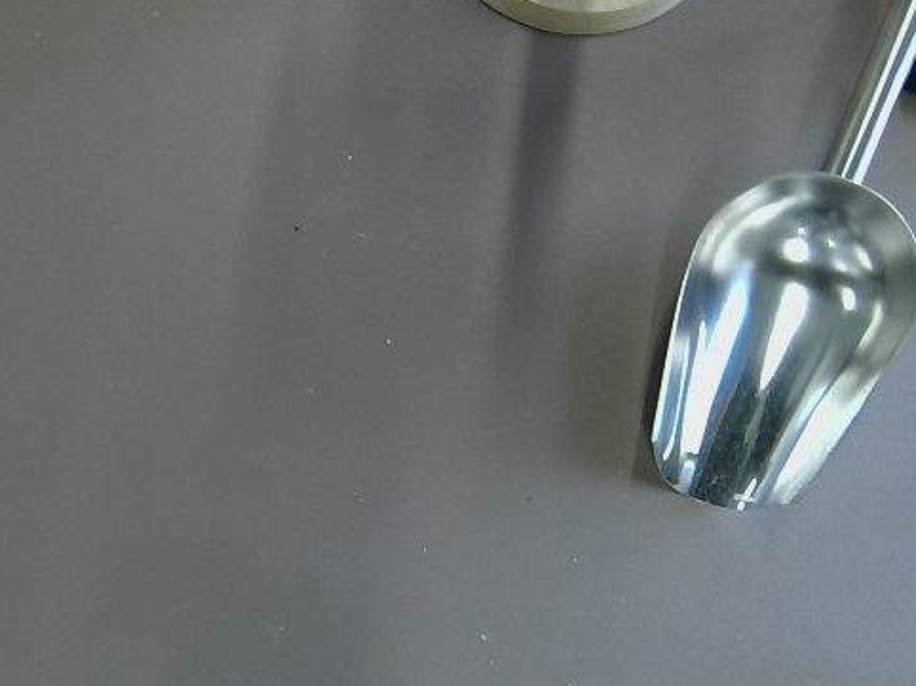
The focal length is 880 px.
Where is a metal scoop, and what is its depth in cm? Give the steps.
Position in the image: (802, 285)
Endpoints: (738, 196), (914, 309)
Apparent size = sqrt((914 - 738)^2 + (309 - 196)^2) = 209 px
True size: about 8.8 cm
Distance from the camera = focal length * true size / apparent size = 880 * 8.8 / 209 = 37.1 cm
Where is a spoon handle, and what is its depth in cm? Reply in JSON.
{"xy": [907, 18], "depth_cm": 37.6}
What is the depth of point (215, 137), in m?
0.43
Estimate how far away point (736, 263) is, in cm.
39.1
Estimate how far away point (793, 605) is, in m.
0.39
